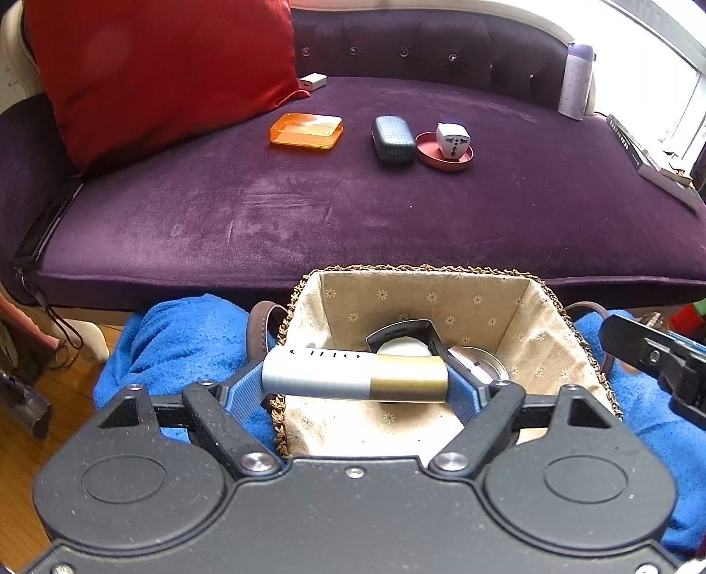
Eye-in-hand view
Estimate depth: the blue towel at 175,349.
The estimated depth of the blue towel at 175,349 from the camera is 18.9 cm.
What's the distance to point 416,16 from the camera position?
From where the picture was taken, point 416,16 is about 47.1 cm away.
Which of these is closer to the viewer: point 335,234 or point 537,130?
Of point 335,234 and point 537,130, the camera is closer to point 335,234.
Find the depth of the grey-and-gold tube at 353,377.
The grey-and-gold tube at 353,377 appears at a camera distance of 12.2 cm.
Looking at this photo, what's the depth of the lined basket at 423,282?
The lined basket at 423,282 sits 28.8 cm from the camera.
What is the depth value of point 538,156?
The z-distance from the camera to point 538,156 is 41.2 cm.
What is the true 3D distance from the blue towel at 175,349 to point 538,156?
The blue towel at 175,349 and point 538,156 sit about 51.1 cm from each other.
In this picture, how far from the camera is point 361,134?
The range from the camera to point 361,134 is 40.5 cm.
